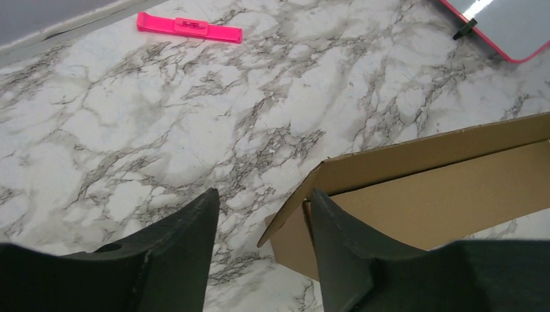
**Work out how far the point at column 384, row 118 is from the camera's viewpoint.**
46.4 cm

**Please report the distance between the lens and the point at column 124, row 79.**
40.3 cm

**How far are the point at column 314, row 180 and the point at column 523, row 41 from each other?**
57.9 cm

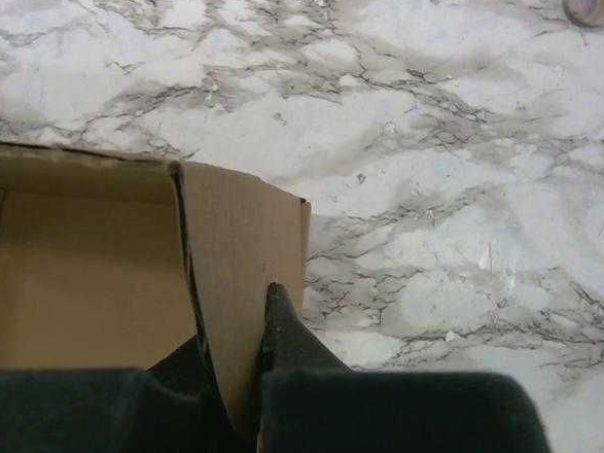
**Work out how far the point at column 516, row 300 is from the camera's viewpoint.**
32.9 cm

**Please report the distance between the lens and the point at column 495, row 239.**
33.4 cm

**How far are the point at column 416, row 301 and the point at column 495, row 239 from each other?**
7.4 cm

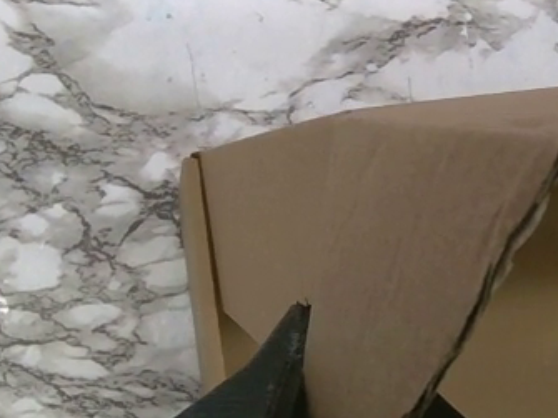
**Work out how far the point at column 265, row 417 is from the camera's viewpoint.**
8.8 cm

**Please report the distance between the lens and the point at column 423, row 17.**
38.3 cm

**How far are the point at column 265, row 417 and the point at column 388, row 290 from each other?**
2.3 cm

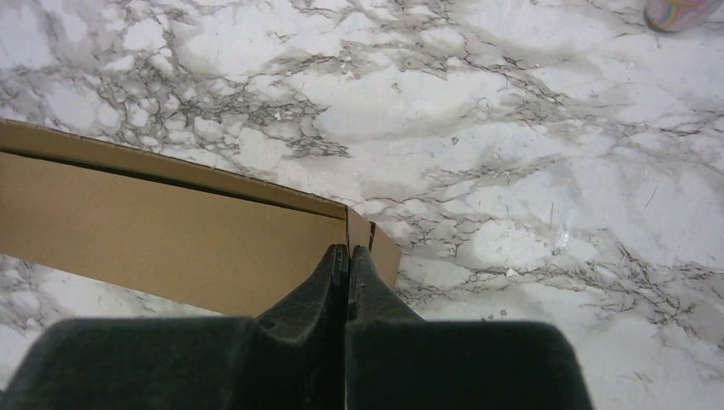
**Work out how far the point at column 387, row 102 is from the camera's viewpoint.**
37.1 cm

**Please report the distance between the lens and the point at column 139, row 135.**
42.5 cm

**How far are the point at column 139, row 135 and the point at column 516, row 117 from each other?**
40.9 cm

